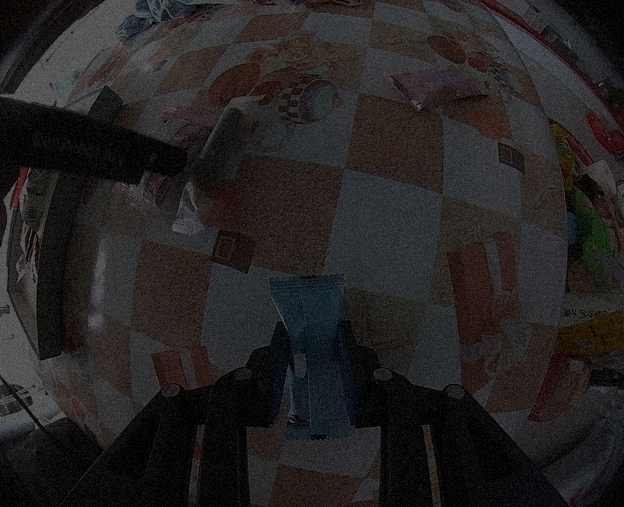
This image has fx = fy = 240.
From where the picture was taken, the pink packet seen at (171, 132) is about 4.7 inches away.
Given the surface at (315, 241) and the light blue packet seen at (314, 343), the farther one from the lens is the surface at (315, 241).
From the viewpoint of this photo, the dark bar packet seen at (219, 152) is 4.8 inches away.
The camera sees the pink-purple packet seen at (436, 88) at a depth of 4.5 inches.
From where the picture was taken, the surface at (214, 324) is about 5.1 inches away.
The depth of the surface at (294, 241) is 5.1 inches.
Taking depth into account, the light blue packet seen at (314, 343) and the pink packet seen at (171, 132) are 6.1 inches apart.
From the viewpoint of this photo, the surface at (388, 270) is 4.9 inches away.
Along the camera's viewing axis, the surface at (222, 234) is 5.2 inches out.
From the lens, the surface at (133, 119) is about 5.7 inches away.
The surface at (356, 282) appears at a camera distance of 5.0 inches.
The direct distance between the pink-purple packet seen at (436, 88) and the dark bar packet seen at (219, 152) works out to 6.0 inches.
